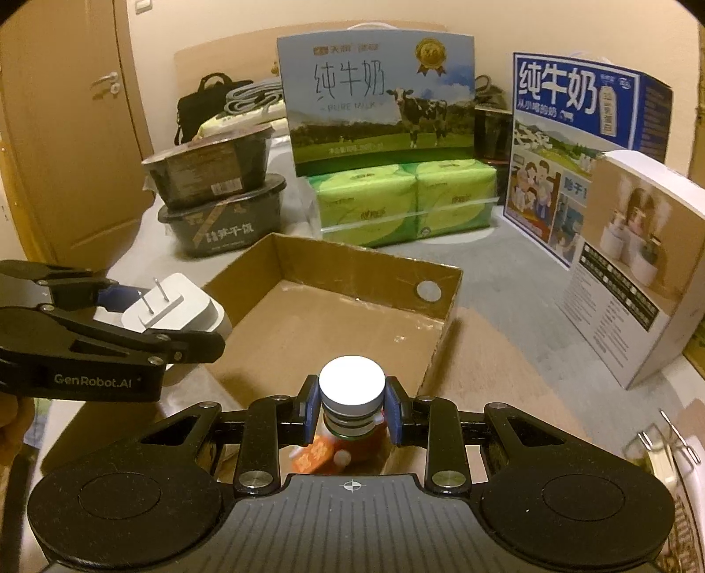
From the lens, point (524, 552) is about 3.5 centimeters away.
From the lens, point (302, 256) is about 35.4 centimeters away.
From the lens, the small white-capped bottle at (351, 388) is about 13.0 centimeters away.
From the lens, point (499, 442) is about 7.1 centimeters away.
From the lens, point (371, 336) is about 31.2 centimeters away.
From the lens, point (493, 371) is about 26.9 centimeters away.
